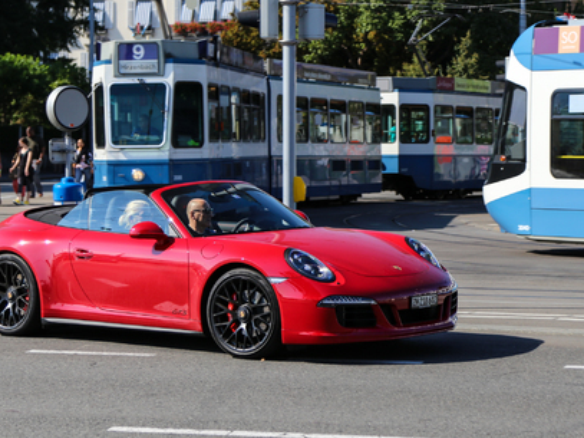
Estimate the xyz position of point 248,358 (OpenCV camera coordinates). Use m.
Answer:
(-0.30, 0.97, 8.37)

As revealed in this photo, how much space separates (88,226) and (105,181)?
1091 centimetres

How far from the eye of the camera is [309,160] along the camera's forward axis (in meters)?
27.9

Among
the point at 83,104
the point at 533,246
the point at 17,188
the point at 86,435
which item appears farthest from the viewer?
the point at 17,188

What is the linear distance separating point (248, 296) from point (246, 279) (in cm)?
12

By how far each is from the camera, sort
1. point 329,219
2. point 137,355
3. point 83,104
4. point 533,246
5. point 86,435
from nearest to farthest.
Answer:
point 86,435, point 137,355, point 83,104, point 533,246, point 329,219

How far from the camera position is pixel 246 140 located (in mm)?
23482

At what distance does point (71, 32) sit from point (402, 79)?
41038 millimetres

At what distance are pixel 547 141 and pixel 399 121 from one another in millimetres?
16763

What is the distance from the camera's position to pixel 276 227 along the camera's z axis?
29.9 ft

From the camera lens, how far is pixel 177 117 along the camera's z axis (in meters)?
20.3

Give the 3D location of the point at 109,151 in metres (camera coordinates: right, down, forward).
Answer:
(-3.08, -1.14, 20.21)

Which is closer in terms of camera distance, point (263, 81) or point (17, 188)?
point (263, 81)

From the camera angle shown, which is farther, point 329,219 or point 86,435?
point 329,219

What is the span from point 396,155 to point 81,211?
80.8 feet

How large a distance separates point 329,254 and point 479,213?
759 inches

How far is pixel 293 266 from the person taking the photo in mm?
8159

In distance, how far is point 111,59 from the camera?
20168 mm

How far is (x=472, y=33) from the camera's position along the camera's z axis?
196ft

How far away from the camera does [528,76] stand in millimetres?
17167

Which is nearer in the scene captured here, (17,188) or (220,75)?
(220,75)

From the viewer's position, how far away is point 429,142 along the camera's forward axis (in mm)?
33752

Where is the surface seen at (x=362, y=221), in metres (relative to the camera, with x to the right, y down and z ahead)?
(1.39, 0.06, 23.69)
